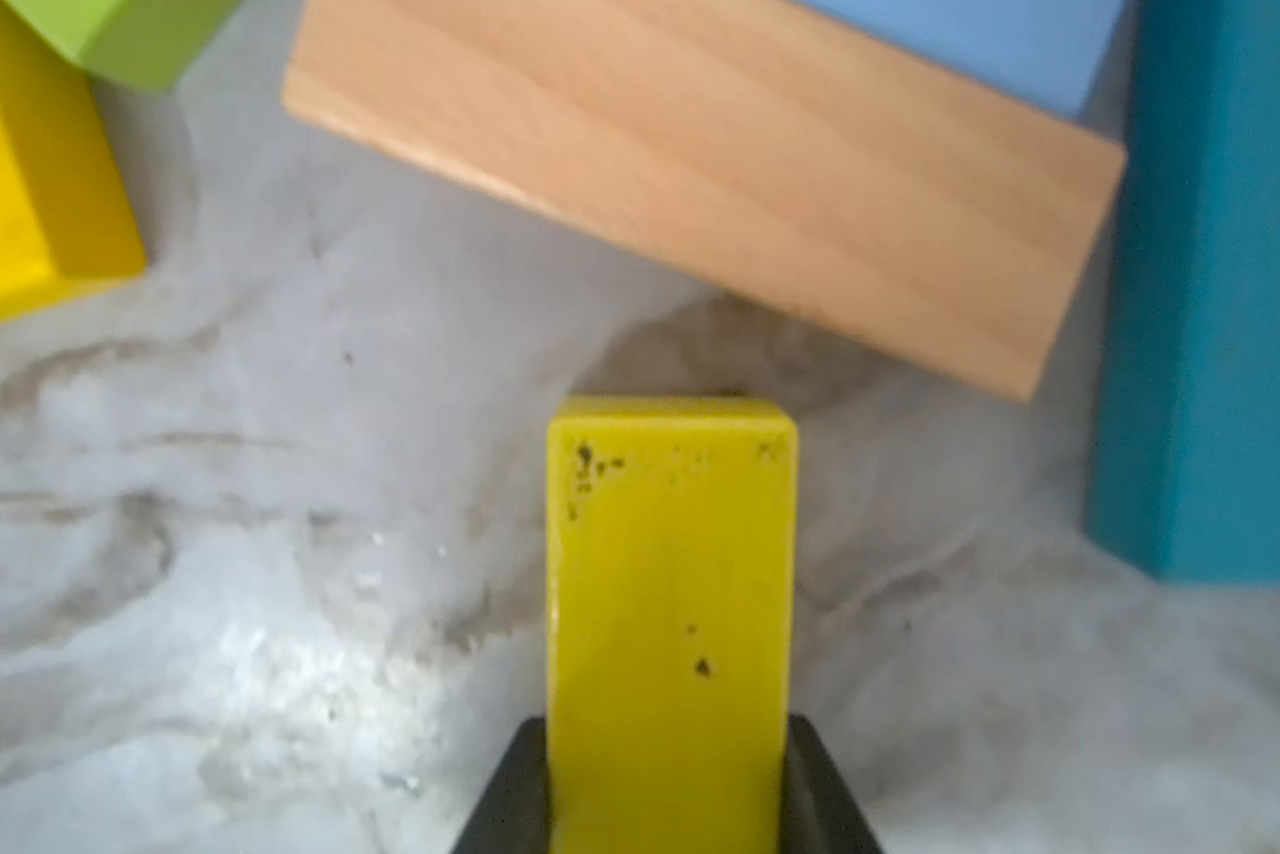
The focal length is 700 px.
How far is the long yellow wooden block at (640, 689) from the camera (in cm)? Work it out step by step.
Actual span ≈ 2.7 cm
Edges: (549, 688), (787, 691)
Span in pixels = sqrt((787 - 549)^2 + (691 - 688)^2) = 238 px
Depth = focal length * actual span / span in pixels = 700 * 2.7 / 238 = 7.9 cm
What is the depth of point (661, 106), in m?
0.07
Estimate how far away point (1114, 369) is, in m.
0.09
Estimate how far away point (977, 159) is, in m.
0.08
